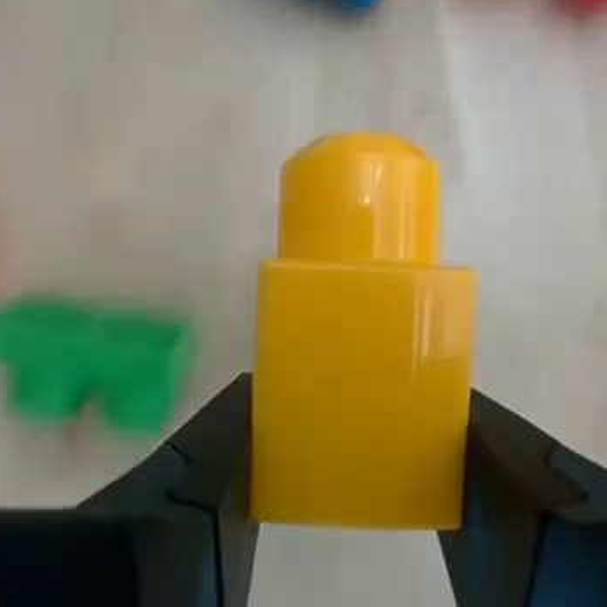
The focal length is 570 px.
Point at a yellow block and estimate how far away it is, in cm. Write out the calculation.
Pixel: (365, 309)
Opposite edges: (354, 526), (376, 134)
Size in pixels = √((376 − 354)² + (526 − 134)²) = 393 px
True size ≈ 5.8 cm
Distance = focal length × true size / size in pixels = 570 × 5.8 / 393 = 8.4 cm
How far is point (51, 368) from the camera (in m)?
0.178
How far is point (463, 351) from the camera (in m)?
0.080
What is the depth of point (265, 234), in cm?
20.4
